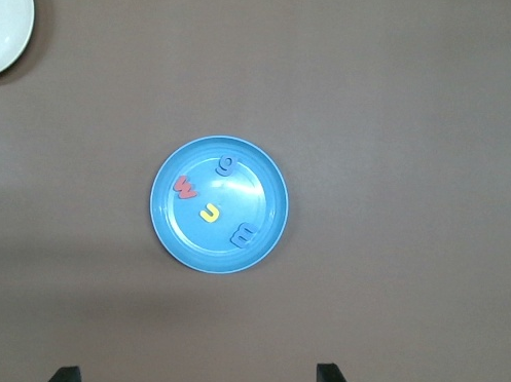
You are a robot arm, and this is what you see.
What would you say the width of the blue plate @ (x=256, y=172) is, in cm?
20 centimeters
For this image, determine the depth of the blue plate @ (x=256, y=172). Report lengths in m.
0.58 meters
